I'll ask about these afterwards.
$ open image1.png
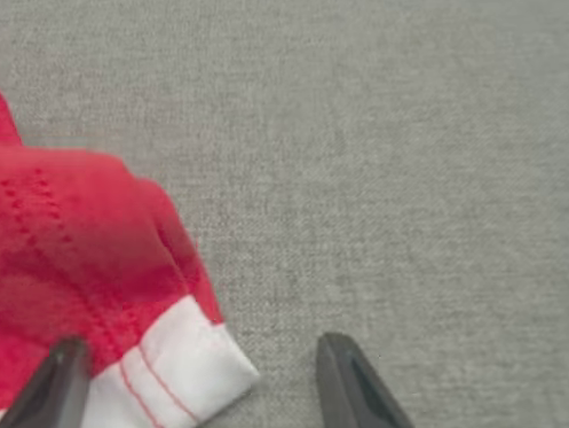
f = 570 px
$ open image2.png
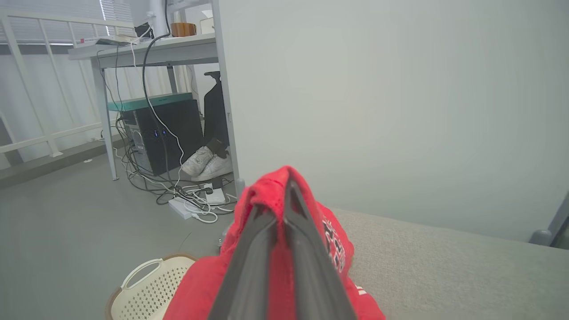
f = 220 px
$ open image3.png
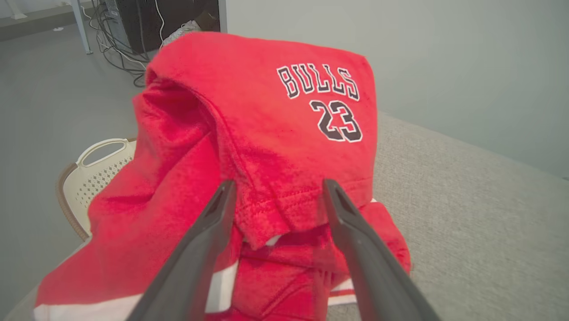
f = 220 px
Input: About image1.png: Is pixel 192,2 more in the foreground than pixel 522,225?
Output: No.
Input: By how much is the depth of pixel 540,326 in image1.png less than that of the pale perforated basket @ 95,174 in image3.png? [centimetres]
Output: 40.0 cm.
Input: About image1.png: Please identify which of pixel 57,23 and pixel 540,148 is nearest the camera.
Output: Pixel 540,148.
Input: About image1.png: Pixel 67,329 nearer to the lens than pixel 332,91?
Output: Yes.
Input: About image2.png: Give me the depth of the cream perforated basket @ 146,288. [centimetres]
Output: 59.9 cm.
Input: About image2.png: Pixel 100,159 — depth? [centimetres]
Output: 176.7 cm.
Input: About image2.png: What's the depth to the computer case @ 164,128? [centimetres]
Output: 137.2 cm.
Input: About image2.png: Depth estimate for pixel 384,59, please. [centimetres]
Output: 55.0 cm.
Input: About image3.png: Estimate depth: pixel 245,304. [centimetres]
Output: 10.2 cm.
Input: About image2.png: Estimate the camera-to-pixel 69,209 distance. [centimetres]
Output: 113.6 cm.
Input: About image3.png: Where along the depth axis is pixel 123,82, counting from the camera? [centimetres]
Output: 102.0 cm.
